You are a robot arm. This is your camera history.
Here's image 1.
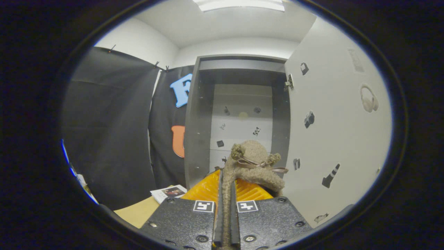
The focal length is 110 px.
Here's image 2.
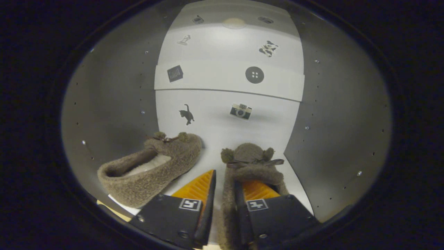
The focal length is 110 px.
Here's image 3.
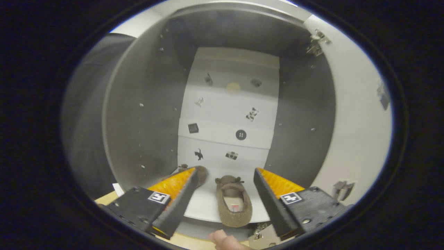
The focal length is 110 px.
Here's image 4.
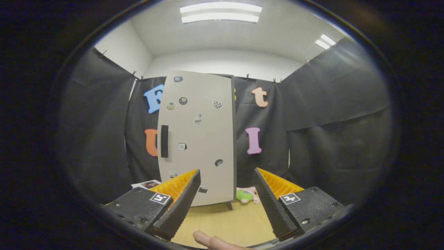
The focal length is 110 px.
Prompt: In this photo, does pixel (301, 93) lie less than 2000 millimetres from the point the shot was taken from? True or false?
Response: true

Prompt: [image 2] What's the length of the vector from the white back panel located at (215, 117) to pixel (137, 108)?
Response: 173 millimetres

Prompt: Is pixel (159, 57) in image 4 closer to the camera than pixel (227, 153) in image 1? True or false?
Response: false

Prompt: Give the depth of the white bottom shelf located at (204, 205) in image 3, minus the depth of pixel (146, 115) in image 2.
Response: 33 millimetres

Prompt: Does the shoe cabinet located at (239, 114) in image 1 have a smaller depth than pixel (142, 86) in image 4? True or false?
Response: true

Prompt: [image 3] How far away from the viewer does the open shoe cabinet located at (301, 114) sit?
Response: 225 millimetres

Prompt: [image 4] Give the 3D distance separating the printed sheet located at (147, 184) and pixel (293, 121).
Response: 1540 millimetres

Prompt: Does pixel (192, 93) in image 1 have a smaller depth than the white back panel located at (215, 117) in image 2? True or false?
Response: false

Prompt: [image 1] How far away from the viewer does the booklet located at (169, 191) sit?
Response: 584 millimetres

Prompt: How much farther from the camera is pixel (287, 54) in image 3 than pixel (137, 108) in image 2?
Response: 104 millimetres

